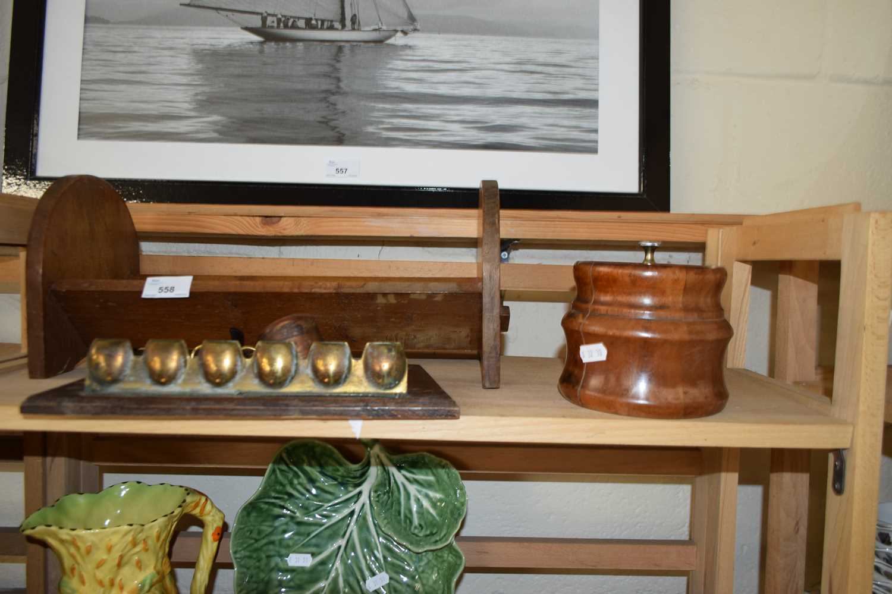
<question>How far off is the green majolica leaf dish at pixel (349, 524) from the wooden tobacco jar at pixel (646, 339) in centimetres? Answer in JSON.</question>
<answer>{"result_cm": 39.7}</answer>
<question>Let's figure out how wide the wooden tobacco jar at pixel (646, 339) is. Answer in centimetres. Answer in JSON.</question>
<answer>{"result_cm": 13.2}</answer>
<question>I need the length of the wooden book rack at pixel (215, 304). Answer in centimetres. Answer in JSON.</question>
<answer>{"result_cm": 41.6}</answer>
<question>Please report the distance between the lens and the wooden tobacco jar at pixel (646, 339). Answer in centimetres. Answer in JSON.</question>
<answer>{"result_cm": 55.0}</answer>
